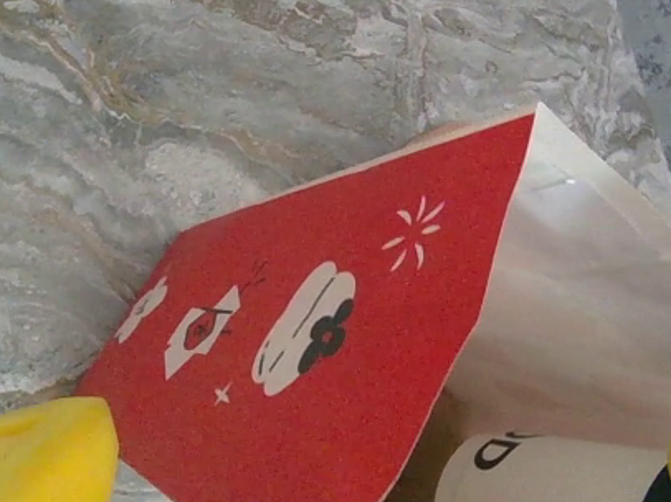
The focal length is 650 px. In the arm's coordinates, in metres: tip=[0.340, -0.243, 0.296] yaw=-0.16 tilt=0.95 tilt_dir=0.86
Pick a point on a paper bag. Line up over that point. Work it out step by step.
Paper bag: at (281, 359)
Going straight down, the gripper lands at: (50, 410)
Error right in the picture: about 0.030 m
Error up in the picture: about 0.017 m
Picture right, in the arm's axes = (cos(yaw), sin(yaw)) = (cos(-0.16), sin(-0.16)) = (0.987, -0.159)
Picture up, in the arm's axes = (-sin(yaw), cos(yaw)) = (0.159, 0.987)
Move = error right * picture right + error up * picture up = 0.030 * (0.987, -0.159) + 0.017 * (0.159, 0.987) = (0.032, 0.012) m
New position = tip + move = (0.340, -0.243) + (0.032, 0.012) = (0.372, -0.231) m
Distance to move = sqrt(0.032^2 + 0.012^2) = 0.034 m
Already lined up (within 0.02 m)? 0.034 >= 0.02, so no
